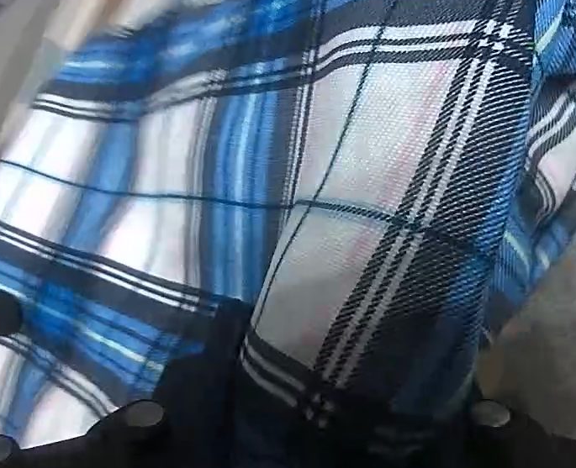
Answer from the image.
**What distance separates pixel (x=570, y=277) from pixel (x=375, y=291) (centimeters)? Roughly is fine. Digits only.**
7

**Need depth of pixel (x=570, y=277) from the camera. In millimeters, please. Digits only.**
129

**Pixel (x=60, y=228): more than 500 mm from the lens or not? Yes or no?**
No

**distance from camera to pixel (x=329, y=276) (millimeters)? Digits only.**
97

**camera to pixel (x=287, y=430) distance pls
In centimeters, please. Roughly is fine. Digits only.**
9

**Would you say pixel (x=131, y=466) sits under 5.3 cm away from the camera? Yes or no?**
No

